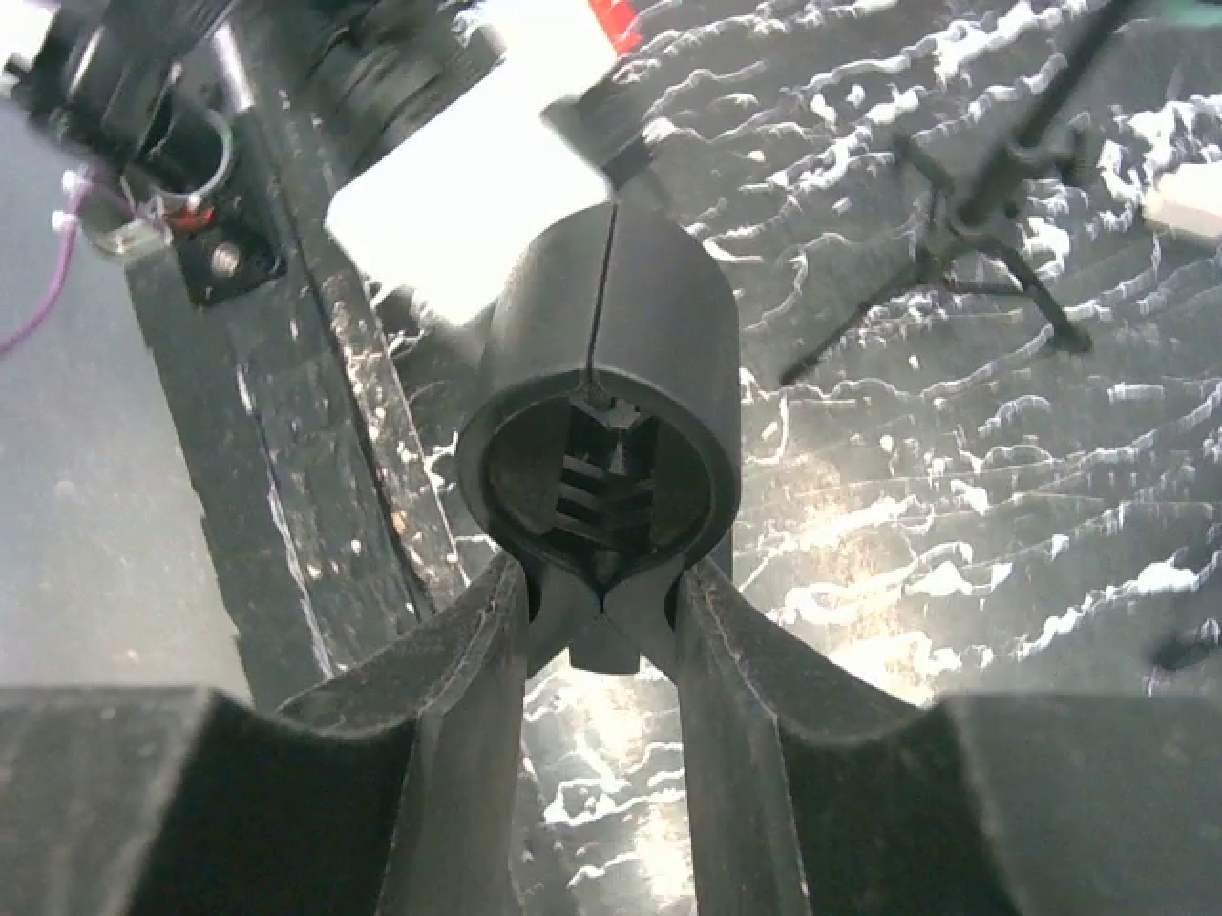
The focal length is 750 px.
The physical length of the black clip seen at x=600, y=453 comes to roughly 92mm.
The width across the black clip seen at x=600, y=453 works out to 42mm.
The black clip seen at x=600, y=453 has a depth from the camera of 138mm.
